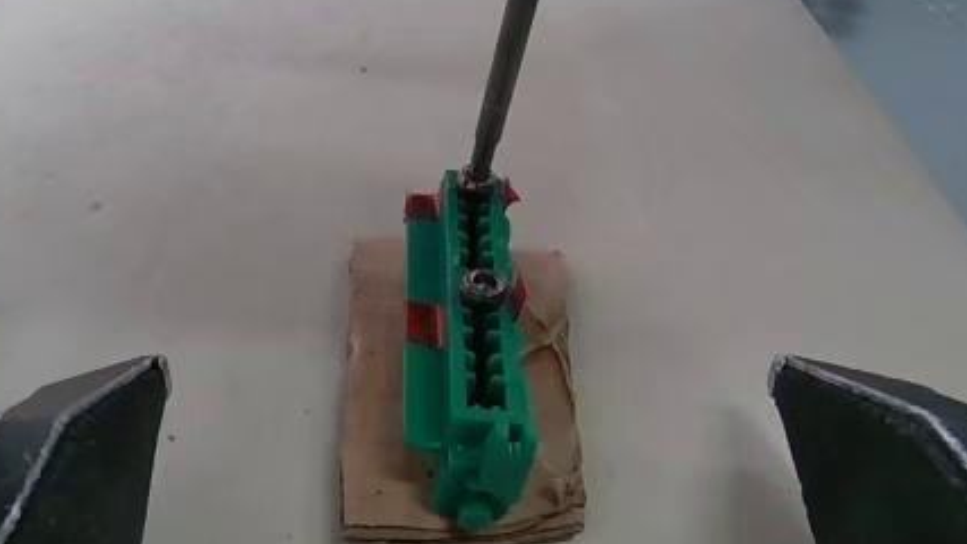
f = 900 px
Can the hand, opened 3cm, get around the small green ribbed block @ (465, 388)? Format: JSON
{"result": true}

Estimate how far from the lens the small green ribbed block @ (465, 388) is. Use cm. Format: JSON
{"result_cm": 9.6}

